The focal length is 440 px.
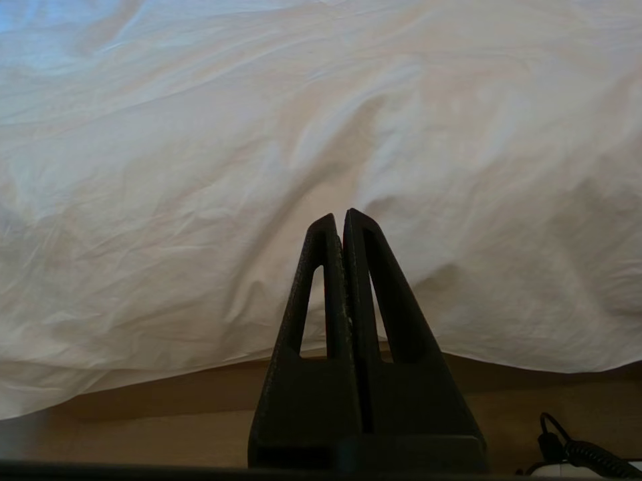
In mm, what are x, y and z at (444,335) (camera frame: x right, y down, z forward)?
(121, 93, 434)

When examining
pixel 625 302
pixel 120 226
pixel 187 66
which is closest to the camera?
pixel 120 226

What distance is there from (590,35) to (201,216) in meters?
0.464

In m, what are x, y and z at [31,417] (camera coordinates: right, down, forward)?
(-0.559, 0.341, 0.811)

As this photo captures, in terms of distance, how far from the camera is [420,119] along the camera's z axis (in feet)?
1.248

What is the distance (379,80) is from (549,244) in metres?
0.207

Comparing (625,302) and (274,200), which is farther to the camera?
(625,302)

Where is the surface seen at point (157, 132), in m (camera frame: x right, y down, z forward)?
(-0.149, -0.098, 0.392)

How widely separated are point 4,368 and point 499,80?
538mm

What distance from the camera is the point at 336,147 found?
0.379 meters

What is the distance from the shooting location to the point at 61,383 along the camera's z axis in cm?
43.5

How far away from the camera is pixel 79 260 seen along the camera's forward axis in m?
0.375

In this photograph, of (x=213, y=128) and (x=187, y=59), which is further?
(x=187, y=59)

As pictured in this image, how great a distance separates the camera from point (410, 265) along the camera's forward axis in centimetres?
38.0

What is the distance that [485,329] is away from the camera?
41.3 centimetres

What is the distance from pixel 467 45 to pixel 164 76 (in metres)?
0.329

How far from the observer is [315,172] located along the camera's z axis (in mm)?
375

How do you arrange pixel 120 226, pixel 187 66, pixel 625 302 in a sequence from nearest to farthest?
pixel 120 226 → pixel 625 302 → pixel 187 66

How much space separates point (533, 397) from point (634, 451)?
165 mm

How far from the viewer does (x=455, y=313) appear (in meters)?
0.408

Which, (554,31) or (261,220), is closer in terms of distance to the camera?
(261,220)

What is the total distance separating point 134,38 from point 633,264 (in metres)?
0.625

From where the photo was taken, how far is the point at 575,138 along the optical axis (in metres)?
0.369
